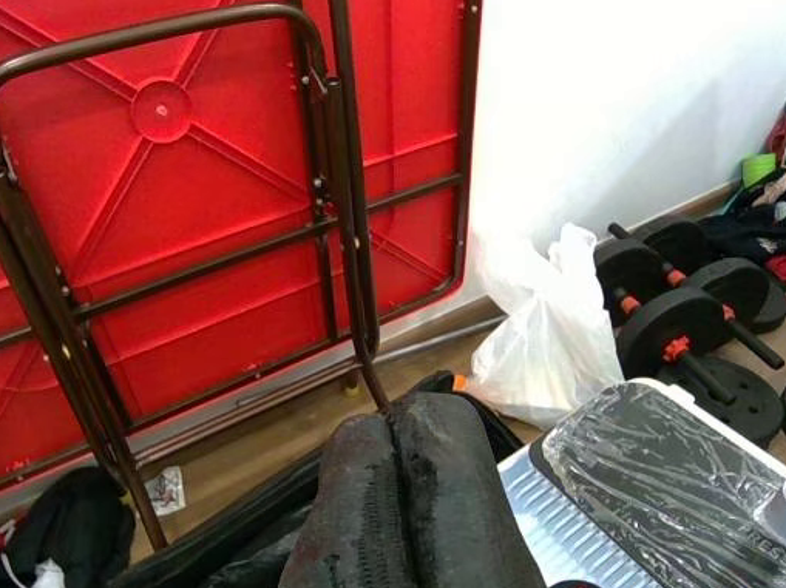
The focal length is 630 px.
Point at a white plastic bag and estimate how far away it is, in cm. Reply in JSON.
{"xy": [545, 360], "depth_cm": 104.6}
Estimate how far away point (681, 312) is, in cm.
104.5
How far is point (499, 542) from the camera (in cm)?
6.9
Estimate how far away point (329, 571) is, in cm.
6.8
